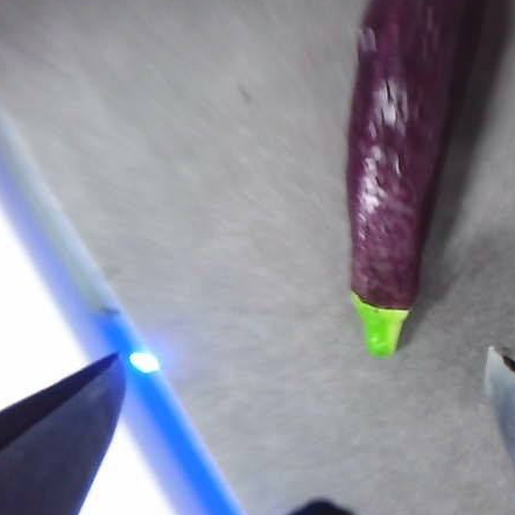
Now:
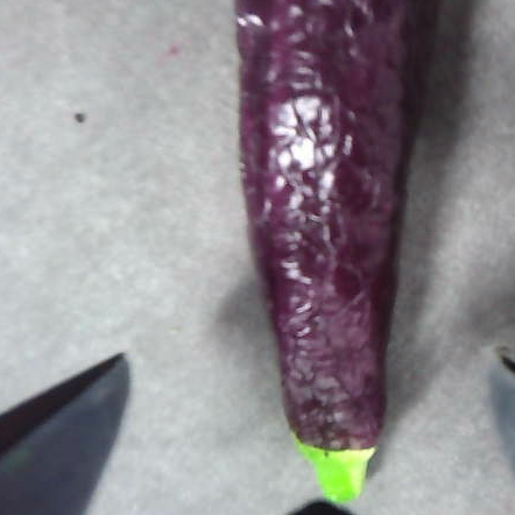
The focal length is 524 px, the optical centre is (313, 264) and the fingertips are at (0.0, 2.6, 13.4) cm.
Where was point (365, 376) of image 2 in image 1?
[407, 259]
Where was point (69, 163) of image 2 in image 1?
[234, 123]
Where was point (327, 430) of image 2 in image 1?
[378, 291]
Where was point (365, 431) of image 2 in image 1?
[403, 298]
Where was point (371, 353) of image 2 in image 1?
[412, 244]
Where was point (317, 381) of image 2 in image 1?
[376, 257]
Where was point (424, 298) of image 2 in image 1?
[452, 227]
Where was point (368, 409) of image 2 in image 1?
[407, 283]
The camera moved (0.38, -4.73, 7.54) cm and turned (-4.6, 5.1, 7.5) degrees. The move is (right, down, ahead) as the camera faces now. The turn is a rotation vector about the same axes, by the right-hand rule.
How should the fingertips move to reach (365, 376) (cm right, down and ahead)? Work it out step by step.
Same point in image 1: (407, 259)
Lens distortion: small
With the camera's turn undone = (407, 259) rotated by (4.6, -5.1, -7.5) degrees = (356, 208)
Disparity in y = 208 - 376 = -168 px
Pixels from centre = 208 - 264 = -56 px
Depth = (focal length * move down - pixels from centre * move ahead) / disparity = (524 * (-4.73) - (-56) * 7.54) / (-168) = (-2478.52 - (-422.24)) / (-168) = -2056.28 / (-168) = 12.2 cm
Right of the camera = (x - centre x) * depth / focal length = (365 - 313) * 12.2 / 524 = 1.2 cm
Down from the camera = (y - centre y) * depth / focal length = (376 - 264) * 12.2 / 524 = 2.6 cm
Offset = (right, down, depth) - fingertips = (1.2, 2.6, 12.2) - (0.0, 2.6, 13.4) = (1.2, 0.0, -1.2) cm
Between the fingers? yes
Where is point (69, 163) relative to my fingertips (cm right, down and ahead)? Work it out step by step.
Same point in image 1: (234, 123)
Lens distortion: small
With the camera's turn undone = (234, 123) rotated by (4.6, -5.1, -7.5) degrees = (162, 89)
Disparity in x = 162 - 69 = 93 px
Pixels from centre = 162 - 313 = -151 px
Depth = (focal length * move right - pixels from centre * move ahead) / disparity = (524 * 0.38 - (-151) * 7.54) / 93 = (199.12 - (-1138.54)) / 93 = 1337.66 / 93 = 14.4 cm
Right of the camera = (x - centre x) * depth / focal length = (69 - 313) * 14.4 / 524 = -6.7 cm
Down from the camera = (y - centre y) * depth / focal length = (163 - 264) * 14.4 / 524 = -2.8 cm
Offset = (right, down, depth) - fingertips = (-6.7, -2.8, 14.4) - (0.0, 2.6, 13.4) = (-6.7, -5.4, 1.0) cm
Between the fingers? no
